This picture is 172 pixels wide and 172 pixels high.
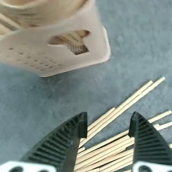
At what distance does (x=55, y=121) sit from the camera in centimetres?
29.3

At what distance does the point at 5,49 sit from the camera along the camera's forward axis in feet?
0.57

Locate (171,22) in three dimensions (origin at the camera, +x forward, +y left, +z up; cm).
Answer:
(26.7, -14.5, 10.8)

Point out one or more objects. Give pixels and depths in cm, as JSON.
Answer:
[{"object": "loose wooden chopsticks", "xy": [129, 104], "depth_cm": 26.4}]

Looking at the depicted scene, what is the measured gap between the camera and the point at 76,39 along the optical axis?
7.60 inches

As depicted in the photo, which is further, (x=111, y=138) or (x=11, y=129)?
(x=11, y=129)

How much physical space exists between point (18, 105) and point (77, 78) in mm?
125

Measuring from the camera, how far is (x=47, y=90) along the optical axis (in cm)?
30.5

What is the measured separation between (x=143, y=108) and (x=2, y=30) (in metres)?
0.23

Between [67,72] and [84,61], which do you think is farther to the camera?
[67,72]

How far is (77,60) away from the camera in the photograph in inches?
10.37

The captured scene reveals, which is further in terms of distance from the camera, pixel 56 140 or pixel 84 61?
pixel 84 61

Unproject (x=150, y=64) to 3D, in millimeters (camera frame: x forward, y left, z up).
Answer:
(265, -109, 36)

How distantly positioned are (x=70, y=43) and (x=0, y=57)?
0.08 m

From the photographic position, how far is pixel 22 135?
0.30 metres

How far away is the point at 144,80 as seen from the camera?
264mm

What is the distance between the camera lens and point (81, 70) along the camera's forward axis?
0.29 meters

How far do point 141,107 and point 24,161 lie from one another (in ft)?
0.71
